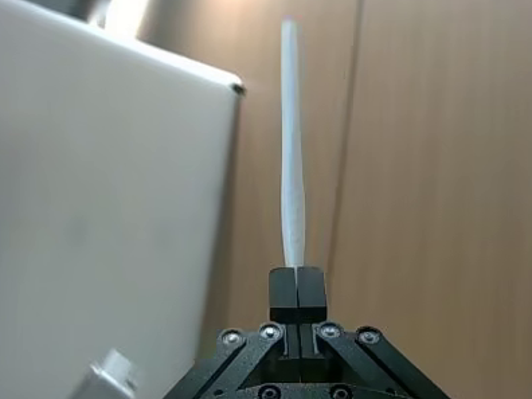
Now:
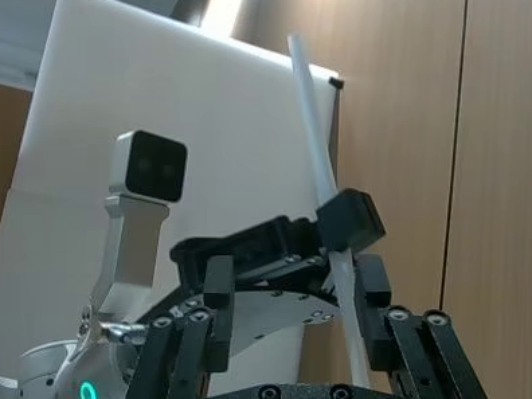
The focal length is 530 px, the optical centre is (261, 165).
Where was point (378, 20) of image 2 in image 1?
[278, 30]
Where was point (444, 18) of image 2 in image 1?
[337, 36]
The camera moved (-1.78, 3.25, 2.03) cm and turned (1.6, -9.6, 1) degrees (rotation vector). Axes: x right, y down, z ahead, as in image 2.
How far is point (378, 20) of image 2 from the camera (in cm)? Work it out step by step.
In image 1: (278, 30)
Lens distortion: small
Without the rotation = (278, 30) rotated by (-1.6, 9.6, -1) degrees = (366, 42)
Parallax in y = 42 - 20 = 22 px
Pixels from centre = 42 - 165 = -123 px
Depth = (focal length × move down - pixels from centre × move ahead) / parallax = (530 × 3.25 - (-123) × 2.03) / 22 = (1722.5 - (-249.69)) / 22 = 1972.19 / 22 = 89.6 cm
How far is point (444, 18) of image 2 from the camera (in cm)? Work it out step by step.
In image 1: (337, 36)
Lens distortion: small
Without the rotation = (337, 36) rotated by (-1.6, 9.6, -1) degrees = (428, 45)
Parallax in y = 45 - 18 = 27 px
Pixels from centre = 45 - 165 = -120 px
Depth = (focal length × move down - pixels from centre × move ahead) / parallax = (530 × 3.25 - (-120) × 2.03) / 27 = (1722.5 - (-243.6)) / 27 = 1966.1 / 27 = 72.8 cm
